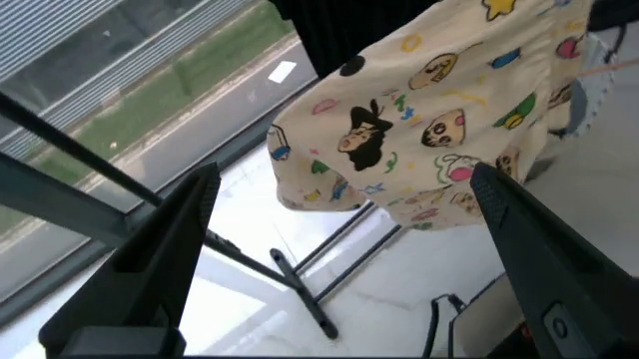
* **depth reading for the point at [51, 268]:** 1.49 m
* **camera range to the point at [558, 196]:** 1.06 m
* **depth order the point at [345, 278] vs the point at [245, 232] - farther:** the point at [245, 232]
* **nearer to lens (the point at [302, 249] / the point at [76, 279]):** the point at [302, 249]
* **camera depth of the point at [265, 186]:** 1.46 m
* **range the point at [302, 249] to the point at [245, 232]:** 0.27 m
